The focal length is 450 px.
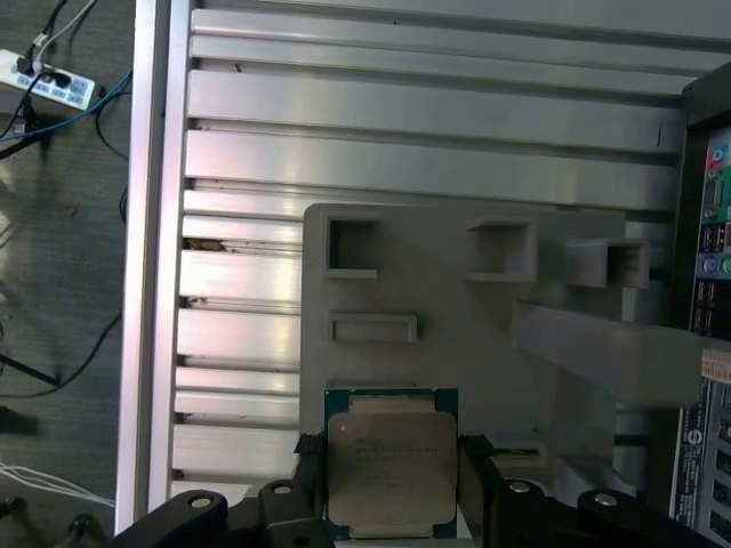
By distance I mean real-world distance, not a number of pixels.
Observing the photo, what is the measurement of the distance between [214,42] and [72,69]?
3.442ft

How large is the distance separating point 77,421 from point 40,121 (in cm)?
74.2

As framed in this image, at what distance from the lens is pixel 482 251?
0.301 meters

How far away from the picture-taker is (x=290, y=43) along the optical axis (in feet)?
0.978

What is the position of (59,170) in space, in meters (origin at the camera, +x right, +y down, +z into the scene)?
(-0.744, -0.265, 1.088)

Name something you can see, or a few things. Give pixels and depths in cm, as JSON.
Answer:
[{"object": "cpu", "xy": [391, 462], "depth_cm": 14.3}]

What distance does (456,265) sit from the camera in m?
0.301

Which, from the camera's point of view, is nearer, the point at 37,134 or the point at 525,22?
the point at 525,22

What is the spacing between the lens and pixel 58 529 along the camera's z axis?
45.27 inches

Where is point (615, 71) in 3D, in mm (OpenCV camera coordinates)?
(171, -142, 305)

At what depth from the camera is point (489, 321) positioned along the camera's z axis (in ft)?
0.997

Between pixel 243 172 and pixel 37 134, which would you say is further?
pixel 37 134

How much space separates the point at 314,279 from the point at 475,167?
5.20 inches

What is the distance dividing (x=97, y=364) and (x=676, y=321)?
1215 mm

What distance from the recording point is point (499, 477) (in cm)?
11.8

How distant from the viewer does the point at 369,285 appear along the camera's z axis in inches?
11.81

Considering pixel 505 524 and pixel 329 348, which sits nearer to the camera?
pixel 505 524

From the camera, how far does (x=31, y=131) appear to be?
1.038 m
